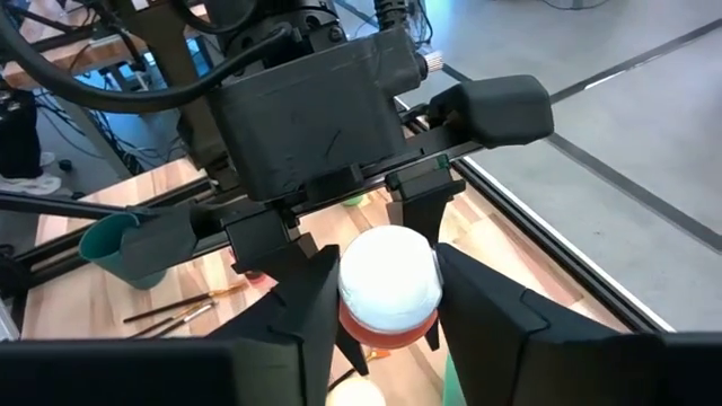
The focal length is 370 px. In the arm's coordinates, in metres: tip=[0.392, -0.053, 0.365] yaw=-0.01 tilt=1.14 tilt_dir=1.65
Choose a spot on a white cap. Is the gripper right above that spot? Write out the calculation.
White cap: at (389, 283)
Where the gripper would land: (395, 264)
Error right in the picture ≈ -0.001 m
Error up in the picture ≈ -0.013 m
Picture right, in the arm's axes = (cos(yaw), sin(yaw)) = (cos(-0.01), sin(-0.01)) = (1.000, -0.010)
Picture up, in the arm's axes = (-sin(yaw), cos(yaw)) = (0.010, 1.000)
Move = error right · picture right + error up · picture up = -0.001 · (1.000, -0.010) + (-0.013) · (0.010, 1.000) = (-0.001, -0.013) m
Goal = tip + move = (0.392, -0.053) + (-0.001, -0.013) = (0.391, -0.066) m
Distance to move = √((-0.001)² + (-0.013)²) = 0.013 m
Lined up (within 0.02 m)? 0.013 < 0.02, so yes
